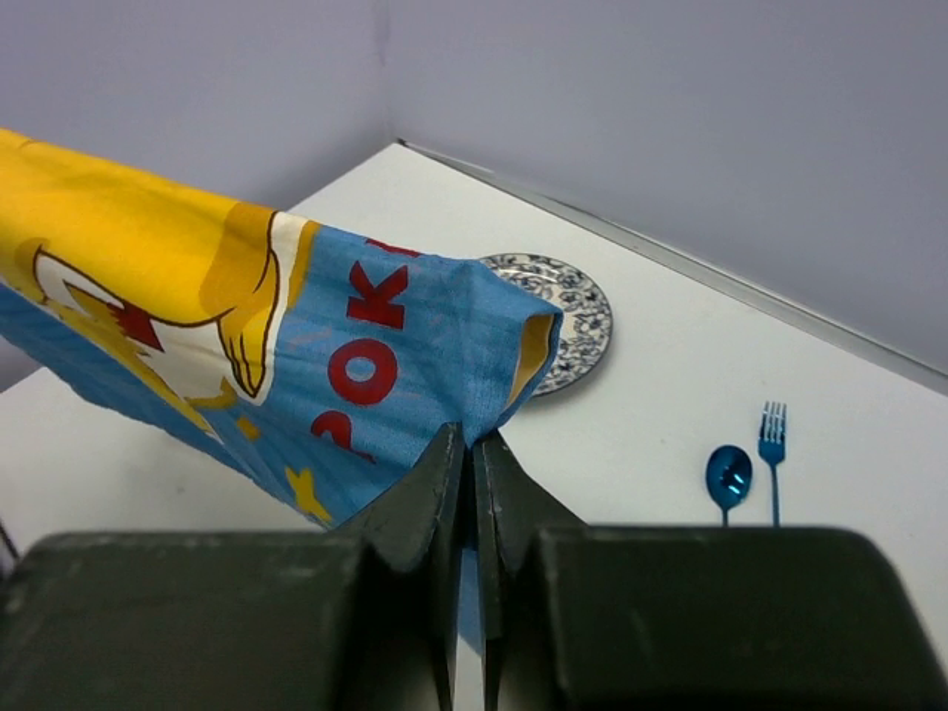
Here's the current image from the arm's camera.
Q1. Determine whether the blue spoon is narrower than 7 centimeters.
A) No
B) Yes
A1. B)

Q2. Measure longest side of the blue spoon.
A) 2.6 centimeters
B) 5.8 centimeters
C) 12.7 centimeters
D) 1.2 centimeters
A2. B)

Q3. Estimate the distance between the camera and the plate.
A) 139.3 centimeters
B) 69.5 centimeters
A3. B)

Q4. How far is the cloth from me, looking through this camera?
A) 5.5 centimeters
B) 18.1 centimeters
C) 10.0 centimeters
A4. B)

